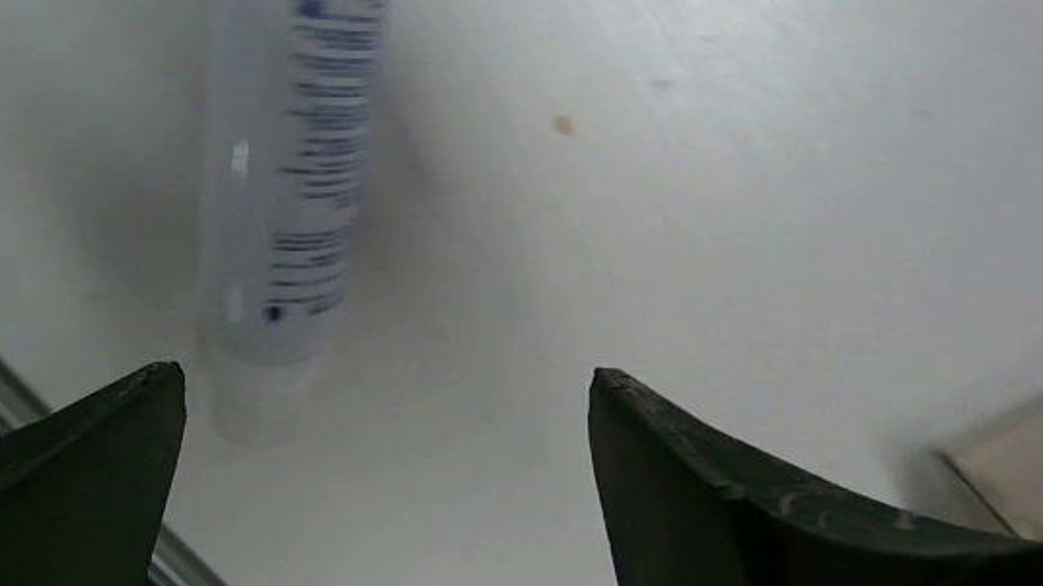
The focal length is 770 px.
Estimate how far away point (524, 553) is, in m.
0.30
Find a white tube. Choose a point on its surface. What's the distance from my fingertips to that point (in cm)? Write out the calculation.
Where the fingertips would meet: pixel (382, 383), depth ≈ 14.9 cm
White tube: pixel (298, 137), depth ≈ 21.9 cm
Forward = object depth - fingertip depth = 21.9 - 14.9 = 7.0 cm
Right of the fingertips ≈ -2.6 cm
Down from the fingertips ≈ -6.3 cm
Total distance = sqrt(forward^2 + right^2 + down^2) = sqrt(7.0^2 + (-2.6)^2 + (-6.3)^2) = 9.8 cm
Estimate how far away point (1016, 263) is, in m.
0.24
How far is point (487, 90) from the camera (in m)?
0.22
